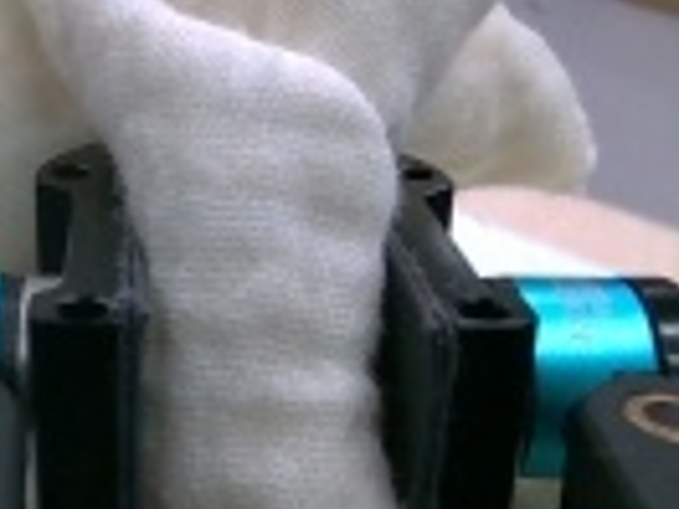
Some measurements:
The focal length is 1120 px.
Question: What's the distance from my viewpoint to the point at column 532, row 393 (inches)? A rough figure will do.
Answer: 3

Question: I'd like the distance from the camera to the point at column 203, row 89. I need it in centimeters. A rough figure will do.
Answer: 9

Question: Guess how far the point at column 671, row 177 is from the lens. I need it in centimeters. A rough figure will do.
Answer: 216

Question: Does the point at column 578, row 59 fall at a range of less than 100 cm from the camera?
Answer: No.

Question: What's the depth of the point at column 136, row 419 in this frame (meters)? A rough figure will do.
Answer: 0.08

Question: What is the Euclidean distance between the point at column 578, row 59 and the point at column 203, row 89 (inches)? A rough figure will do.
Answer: 104

